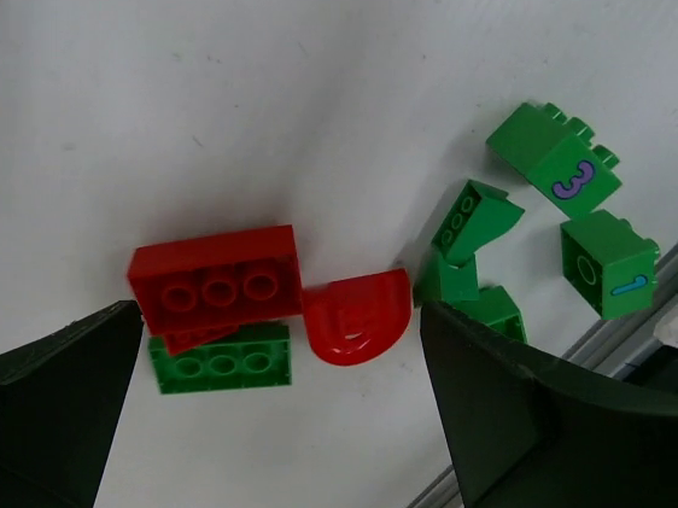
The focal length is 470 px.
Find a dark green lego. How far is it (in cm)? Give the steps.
Pixel: (548, 146)
Endpoints: (513, 114), (607, 196)
Apparent size = sqrt((607 - 513)^2 + (196 - 114)^2) = 125 px
Physical size: about 4.3 cm
Distance = focal length * physical size / apparent size = 470 * 4.3 / 125 = 16.2 cm
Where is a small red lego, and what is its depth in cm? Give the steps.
Pixel: (357, 317)
Endpoints: (306, 330), (410, 310)
Apparent size = sqrt((410 - 306)^2 + (330 - 310)^2) = 106 px
Physical size: about 4.7 cm
Distance = focal length * physical size / apparent size = 470 * 4.7 / 106 = 20.8 cm
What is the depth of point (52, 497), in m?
0.099
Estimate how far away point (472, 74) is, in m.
0.163
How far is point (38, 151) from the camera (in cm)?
16.7
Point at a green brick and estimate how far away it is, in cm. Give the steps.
Pixel: (609, 261)
Endpoints: (609, 214), (609, 317)
Apparent size = 317 - 214 = 103 px
Physical size: about 4.2 cm
Distance = focal length * physical size / apparent size = 470 * 4.2 / 103 = 19.2 cm
